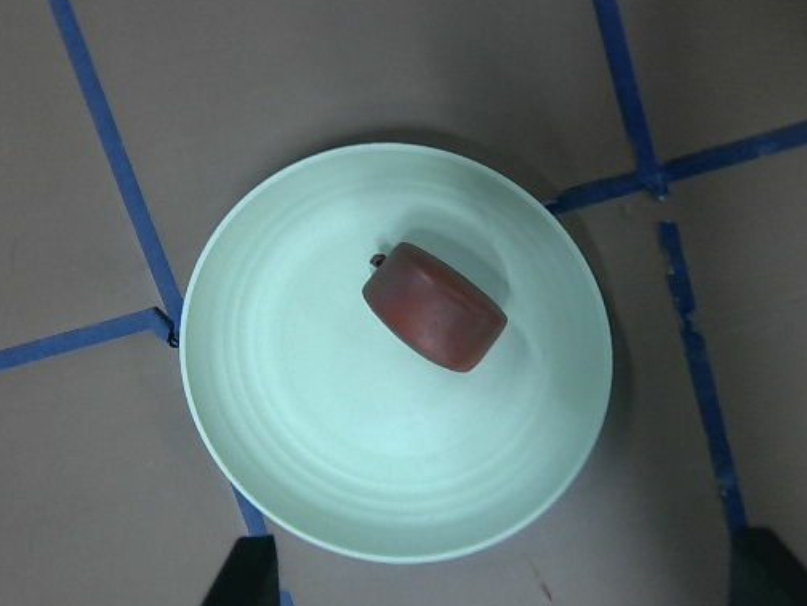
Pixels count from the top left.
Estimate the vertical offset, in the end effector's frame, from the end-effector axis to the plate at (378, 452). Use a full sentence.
The TCP, moving up or down in gripper coordinates to center on the plate at (378, 452), needs to go 0.051 m down.
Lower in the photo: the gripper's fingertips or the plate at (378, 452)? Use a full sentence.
The gripper's fingertips are lower in the photo.
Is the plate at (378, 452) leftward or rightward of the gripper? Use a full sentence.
Measured against the claw, the plate at (378, 452) lies left.
